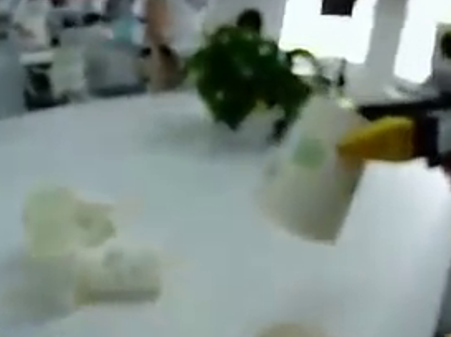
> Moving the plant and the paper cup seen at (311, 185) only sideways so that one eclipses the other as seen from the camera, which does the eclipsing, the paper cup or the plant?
the paper cup
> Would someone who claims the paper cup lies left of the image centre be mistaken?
yes
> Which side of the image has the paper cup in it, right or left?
right
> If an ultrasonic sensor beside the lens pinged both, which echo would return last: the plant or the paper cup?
the plant
